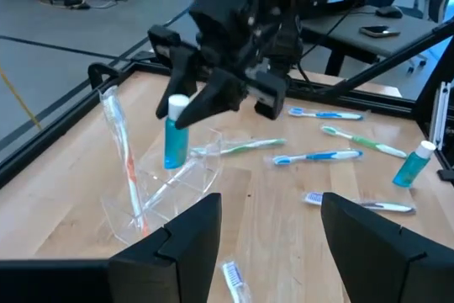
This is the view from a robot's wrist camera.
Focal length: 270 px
Poking the small blue bottle near (x=417, y=159) so it drifts away from the white cap near (x=178, y=100): right or left side, as the camera sees it?
A) left B) right

A)

If this image were rotated a full 360 degrees, on which side of the small blue bottle near (x=417, y=159) would the white cap near (x=178, y=100) be, right or left?
A) right B) left

B)

